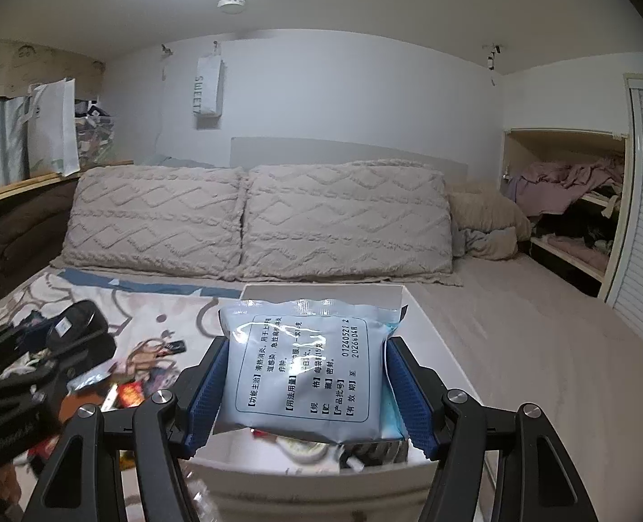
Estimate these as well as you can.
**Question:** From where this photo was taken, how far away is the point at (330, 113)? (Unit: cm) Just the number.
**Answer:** 112.7

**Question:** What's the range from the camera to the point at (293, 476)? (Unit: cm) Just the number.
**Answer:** 15.0

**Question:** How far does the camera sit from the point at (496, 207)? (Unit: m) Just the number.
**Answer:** 0.989

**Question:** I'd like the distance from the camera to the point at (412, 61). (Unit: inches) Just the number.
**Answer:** 40.5

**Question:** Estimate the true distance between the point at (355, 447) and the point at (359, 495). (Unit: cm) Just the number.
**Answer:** 7.1

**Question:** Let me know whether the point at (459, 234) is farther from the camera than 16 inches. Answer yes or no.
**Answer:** Yes.

